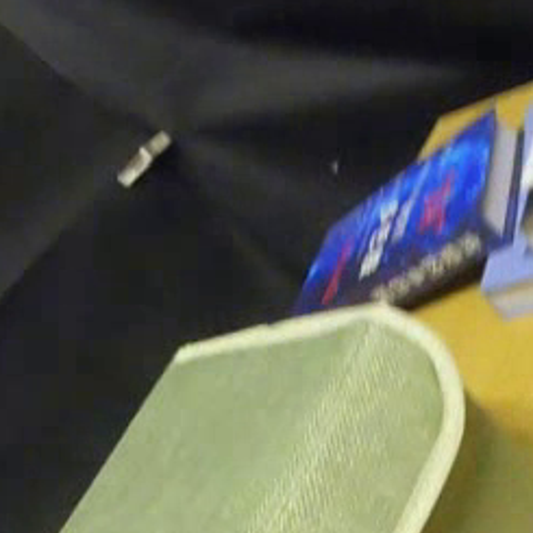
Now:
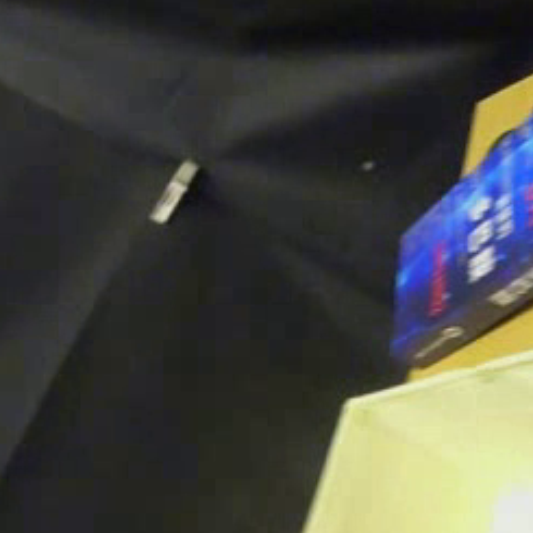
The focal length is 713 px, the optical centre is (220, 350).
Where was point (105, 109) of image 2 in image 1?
[98, 73]
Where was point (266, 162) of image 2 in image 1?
[237, 146]
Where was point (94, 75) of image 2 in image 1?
[95, 39]
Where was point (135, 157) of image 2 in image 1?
[116, 121]
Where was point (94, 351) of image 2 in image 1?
[31, 292]
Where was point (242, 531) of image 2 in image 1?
hidden
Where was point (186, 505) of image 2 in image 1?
[81, 449]
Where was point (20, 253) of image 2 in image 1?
out of view
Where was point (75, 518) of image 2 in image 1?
out of view
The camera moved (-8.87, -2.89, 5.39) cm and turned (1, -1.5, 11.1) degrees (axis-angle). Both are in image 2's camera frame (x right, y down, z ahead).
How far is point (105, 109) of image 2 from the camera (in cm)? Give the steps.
Match in image 1: (98, 73)
Lens distortion: too large to triangulate
Depth ≈ 103.9 cm
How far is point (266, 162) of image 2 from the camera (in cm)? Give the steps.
Match in image 1: (237, 146)
Lens distortion: too large to triangulate
Depth ≈ 107.1 cm
